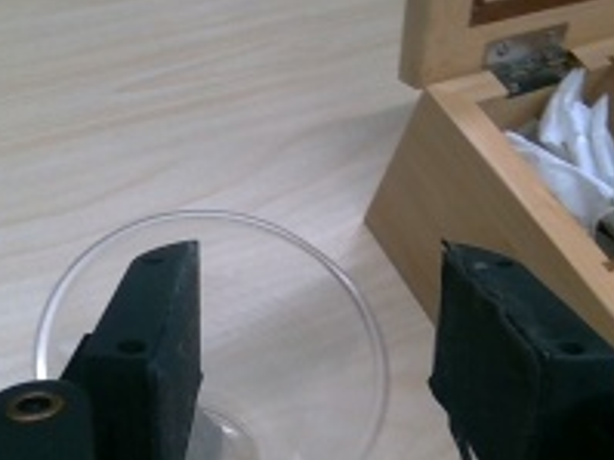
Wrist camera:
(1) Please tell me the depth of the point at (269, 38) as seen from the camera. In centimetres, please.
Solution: ~34.3 cm
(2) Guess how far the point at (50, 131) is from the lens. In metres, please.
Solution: ~0.280 m
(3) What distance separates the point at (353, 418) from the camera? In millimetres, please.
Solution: ~231 mm
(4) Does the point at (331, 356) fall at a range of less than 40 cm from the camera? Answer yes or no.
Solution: yes
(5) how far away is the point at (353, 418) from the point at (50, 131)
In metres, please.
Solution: ~0.172 m
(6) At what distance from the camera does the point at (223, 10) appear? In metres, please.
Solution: ~0.350 m
